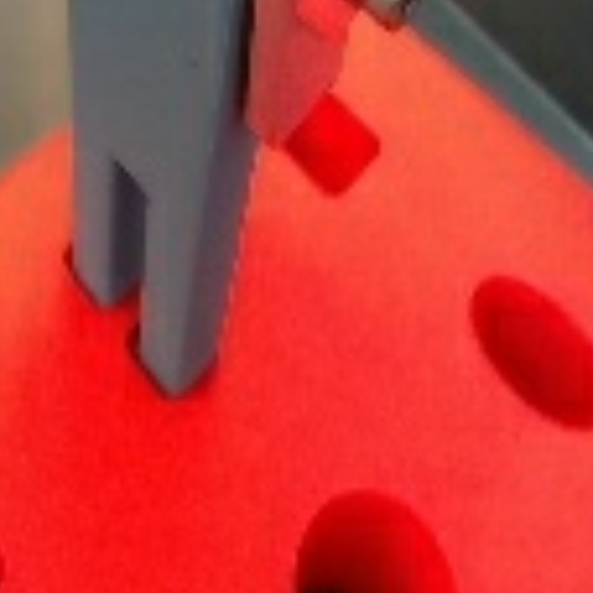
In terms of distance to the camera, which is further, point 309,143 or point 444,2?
point 444,2

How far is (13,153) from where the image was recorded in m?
0.275

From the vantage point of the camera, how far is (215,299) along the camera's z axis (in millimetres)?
178

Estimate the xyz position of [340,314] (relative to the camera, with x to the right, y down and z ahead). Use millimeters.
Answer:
(11, 3, 215)

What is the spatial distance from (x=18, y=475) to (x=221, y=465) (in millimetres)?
46

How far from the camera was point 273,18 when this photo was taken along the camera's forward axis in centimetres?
11.7

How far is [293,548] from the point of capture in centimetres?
18.7

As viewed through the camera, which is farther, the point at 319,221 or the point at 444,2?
the point at 444,2

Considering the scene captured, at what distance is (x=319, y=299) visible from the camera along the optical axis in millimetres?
215

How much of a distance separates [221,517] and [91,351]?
4.3cm

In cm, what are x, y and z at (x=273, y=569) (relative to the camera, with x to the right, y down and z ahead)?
(-0.6, 4.4, 18.4)

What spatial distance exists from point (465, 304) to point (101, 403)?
9.7 centimetres

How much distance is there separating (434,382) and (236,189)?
0.079 metres

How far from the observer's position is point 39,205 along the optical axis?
21.0 cm

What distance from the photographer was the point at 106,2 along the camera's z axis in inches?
5.45

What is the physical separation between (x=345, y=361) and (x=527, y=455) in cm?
4.5

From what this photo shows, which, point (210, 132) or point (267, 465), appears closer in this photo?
point (210, 132)

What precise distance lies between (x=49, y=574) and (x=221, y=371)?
0.054 metres

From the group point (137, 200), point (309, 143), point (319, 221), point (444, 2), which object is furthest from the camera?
point (444, 2)

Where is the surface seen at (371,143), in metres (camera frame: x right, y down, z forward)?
(0.022, -0.034, 0.244)

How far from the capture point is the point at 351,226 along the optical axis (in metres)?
0.227

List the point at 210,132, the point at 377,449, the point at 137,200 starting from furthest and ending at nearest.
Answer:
the point at 377,449, the point at 137,200, the point at 210,132

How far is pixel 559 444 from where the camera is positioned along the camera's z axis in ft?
0.697
